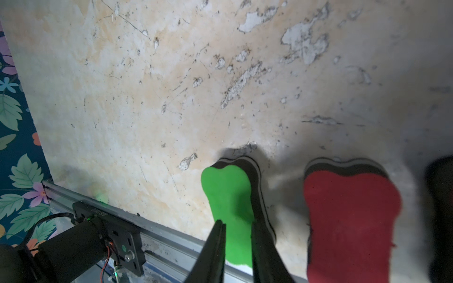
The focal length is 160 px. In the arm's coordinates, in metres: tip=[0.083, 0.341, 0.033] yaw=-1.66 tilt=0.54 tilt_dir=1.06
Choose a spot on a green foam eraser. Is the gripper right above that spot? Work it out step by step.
Green foam eraser: at (227, 196)
Going straight down, the gripper lands at: (238, 222)
Error right in the picture ≈ -0.008 m
Error up in the picture ≈ 0.014 m
Picture right, in the arm's axes = (cos(yaw), sin(yaw)) = (cos(-1.66), sin(-1.66)) = (-0.089, -0.996)
Picture up, in the arm's axes = (-sin(yaw), cos(yaw)) = (0.996, -0.089)
Move = error right × picture right + error up × picture up = -0.008 × (-0.089, -0.996) + 0.014 × (0.996, -0.089) = (0.015, 0.007) m
Target = tip + move = (0.083, 0.341) + (0.015, 0.007) = (0.098, 0.348) m
Distance to move = √(0.015² + 0.007²) = 0.017 m
Lined up (within 0.02 m)? 0.017 < 0.02, so yes
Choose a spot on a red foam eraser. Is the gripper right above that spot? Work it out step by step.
Red foam eraser: at (350, 215)
Going straight down, the gripper lands at: (238, 222)
Error right in the picture ≈ 0.055 m
Error up in the picture ≈ 0.023 m
Picture right, in the arm's axes = (cos(yaw), sin(yaw)) = (cos(-1.66), sin(-1.66)) = (-0.089, -0.996)
Picture up, in the arm's axes = (-sin(yaw), cos(yaw)) = (0.996, -0.089)
Move = error right × picture right + error up × picture up = 0.055 × (-0.089, -0.996) + 0.023 × (0.996, -0.089) = (0.018, -0.057) m
Target = tip + move = (0.083, 0.341) + (0.018, -0.057) = (0.101, 0.284) m
Distance to move = √(0.018² + (-0.057)²) = 0.060 m
Lined up (within 0.02 m)? 0.060 ≥ 0.02, so no
